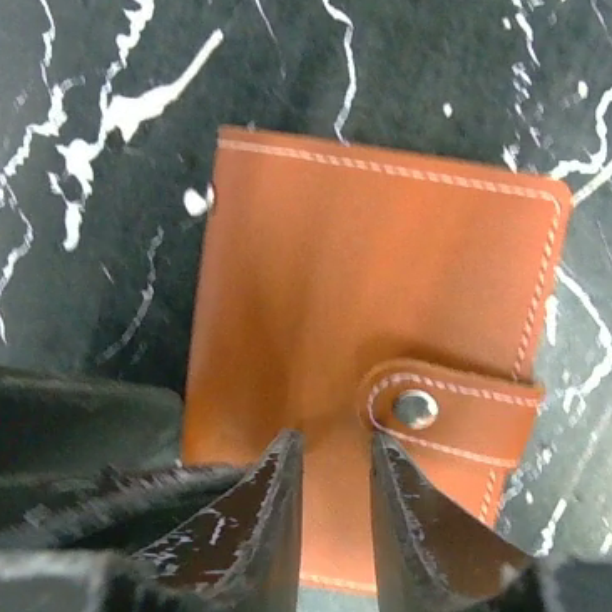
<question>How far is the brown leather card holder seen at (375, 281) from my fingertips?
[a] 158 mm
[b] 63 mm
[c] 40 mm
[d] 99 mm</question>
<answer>c</answer>
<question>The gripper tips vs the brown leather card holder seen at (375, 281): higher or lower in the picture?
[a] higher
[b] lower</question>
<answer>b</answer>
